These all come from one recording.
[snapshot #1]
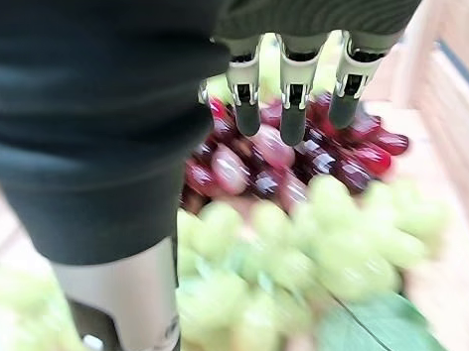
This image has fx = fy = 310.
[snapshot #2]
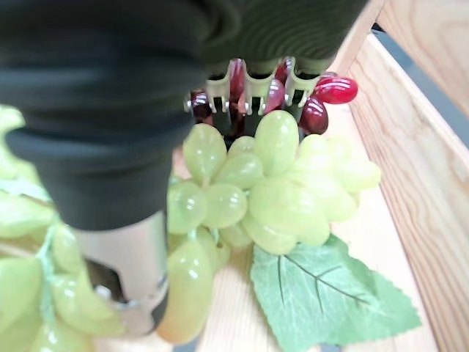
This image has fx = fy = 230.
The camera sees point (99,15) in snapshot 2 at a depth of 4cm.
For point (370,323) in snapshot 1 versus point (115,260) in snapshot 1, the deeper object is point (370,323) in snapshot 1.
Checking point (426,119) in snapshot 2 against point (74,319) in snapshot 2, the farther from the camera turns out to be point (426,119) in snapshot 2.
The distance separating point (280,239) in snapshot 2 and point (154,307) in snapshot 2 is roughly 7cm.
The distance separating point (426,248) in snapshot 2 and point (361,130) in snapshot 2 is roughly 16cm.
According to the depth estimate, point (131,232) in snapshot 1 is 6cm from the camera.
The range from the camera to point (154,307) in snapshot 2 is 8cm.
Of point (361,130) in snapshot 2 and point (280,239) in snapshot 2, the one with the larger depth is point (361,130) in snapshot 2.
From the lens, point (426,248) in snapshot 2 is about 17cm away.
